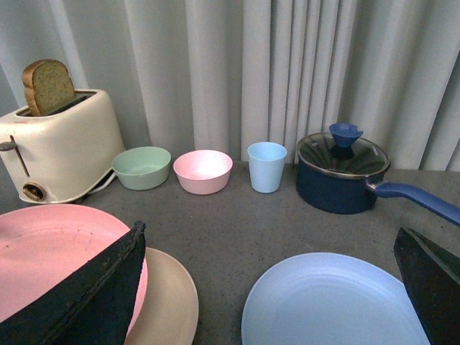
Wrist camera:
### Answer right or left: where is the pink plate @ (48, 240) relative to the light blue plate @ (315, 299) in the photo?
left

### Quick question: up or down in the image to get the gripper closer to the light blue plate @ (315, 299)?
down

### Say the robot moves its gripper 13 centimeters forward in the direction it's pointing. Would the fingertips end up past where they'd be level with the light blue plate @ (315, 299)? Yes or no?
no

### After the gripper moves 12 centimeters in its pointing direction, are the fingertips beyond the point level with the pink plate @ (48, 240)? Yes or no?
no

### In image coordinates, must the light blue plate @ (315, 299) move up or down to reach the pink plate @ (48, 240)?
up

